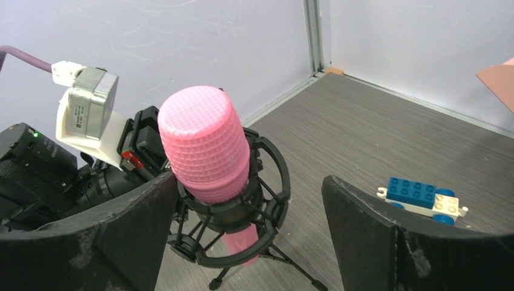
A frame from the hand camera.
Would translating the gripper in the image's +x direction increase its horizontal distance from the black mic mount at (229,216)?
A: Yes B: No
A
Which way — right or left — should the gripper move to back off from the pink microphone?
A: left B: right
B
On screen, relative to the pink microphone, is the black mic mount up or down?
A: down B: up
A
